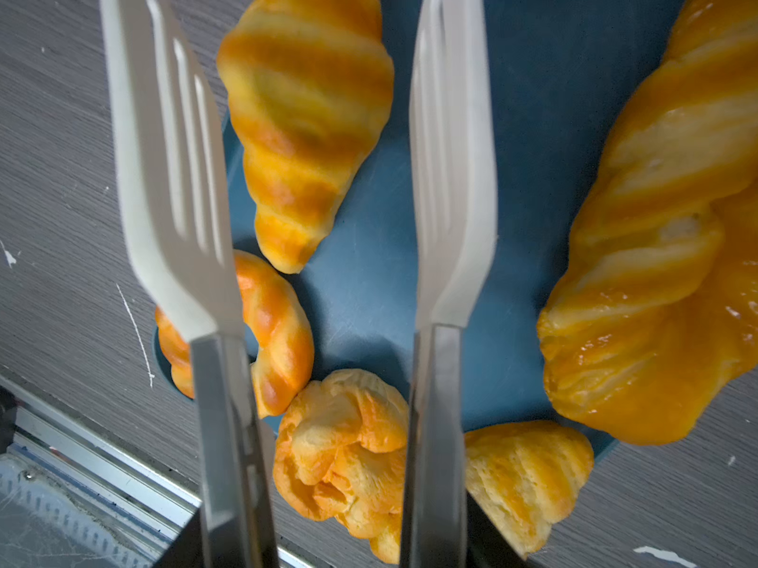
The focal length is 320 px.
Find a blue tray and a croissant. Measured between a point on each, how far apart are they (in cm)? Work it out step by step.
Blue tray: at (573, 54), depth: about 14.3 cm
Croissant: at (305, 62), depth: about 12.6 cm
Gap in the image plane: about 12.0 cm
Depth gap = 14.3 - 12.6 = 1.7 cm
Distance = sqrt(gap in the image plane^2 + depth gap^2) = sqrt(12.0^2 + 1.7^2) = 12.1 cm
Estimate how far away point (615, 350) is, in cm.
13.8
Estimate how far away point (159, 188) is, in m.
0.061
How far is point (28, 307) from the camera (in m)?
0.257
